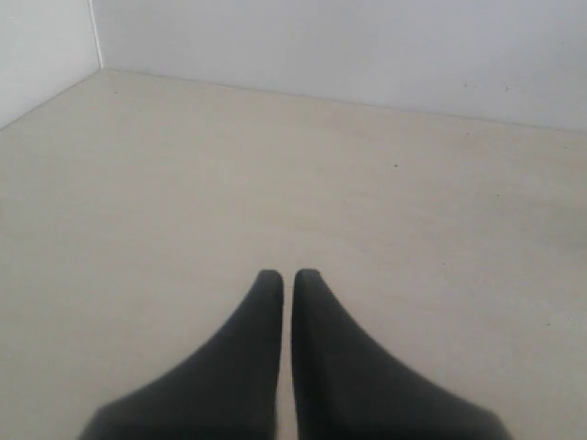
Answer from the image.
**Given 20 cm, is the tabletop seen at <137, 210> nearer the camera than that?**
Nope

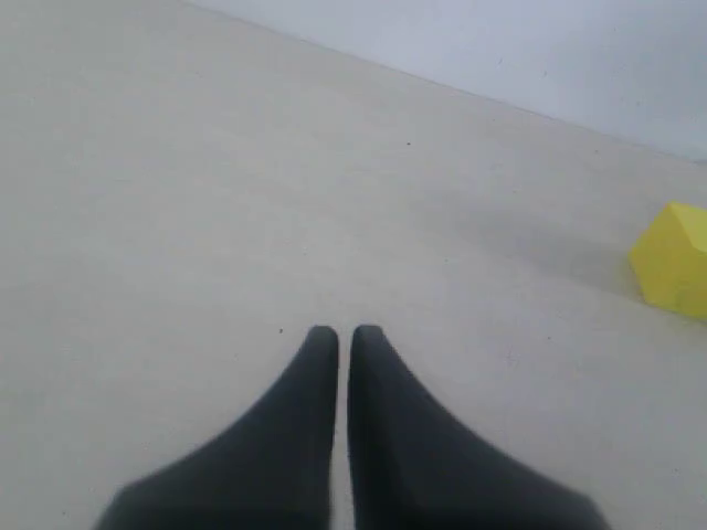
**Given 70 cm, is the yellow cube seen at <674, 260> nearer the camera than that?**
Yep

